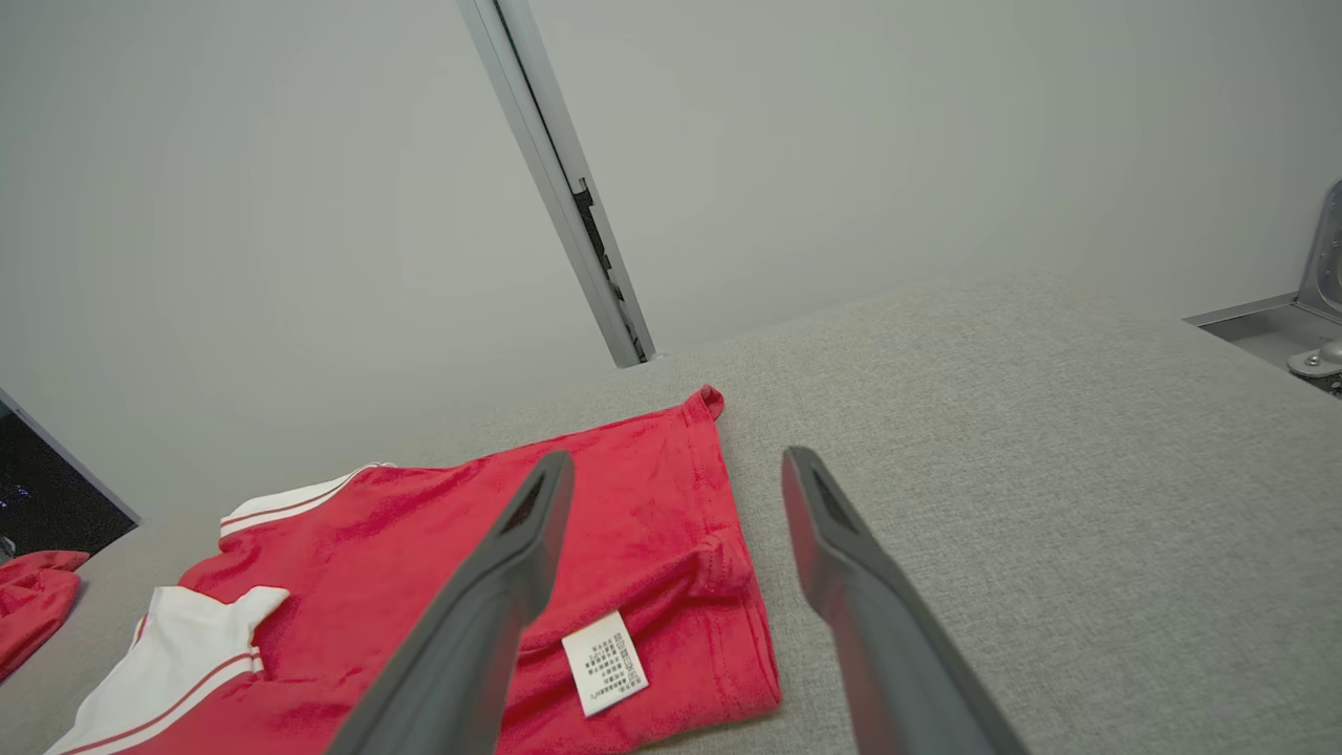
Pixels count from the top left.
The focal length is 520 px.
[request] Quick check: width of the white care label? A rough figure will do.
[reply] The width of the white care label is 24 millimetres.
[request] Estimate the camera's range to the white care label. A rough figure will do.
[reply] The range from the camera to the white care label is 194 millimetres.
[request] Range to the garment at (356,541)? A rough figure will do.
[reply] The distance from the camera to the garment at (356,541) is 337 millimetres.
